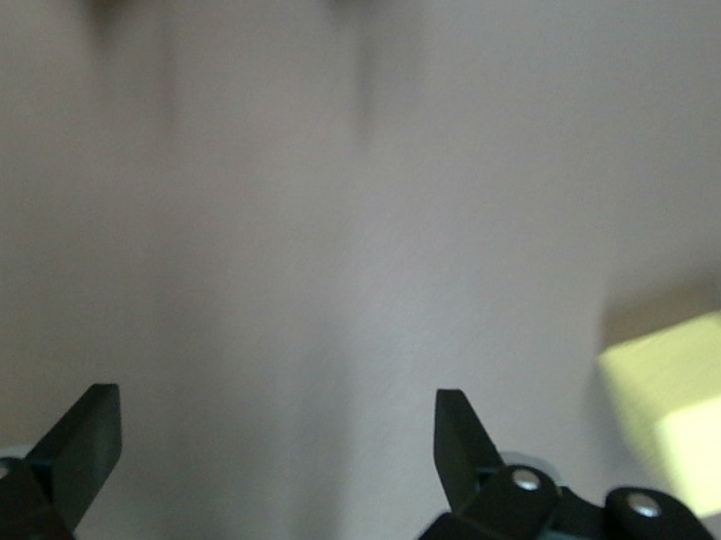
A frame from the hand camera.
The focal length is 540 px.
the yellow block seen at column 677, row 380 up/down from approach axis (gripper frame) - Down by 2.7 centimetres.
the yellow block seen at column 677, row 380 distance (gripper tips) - 21.2 centimetres.
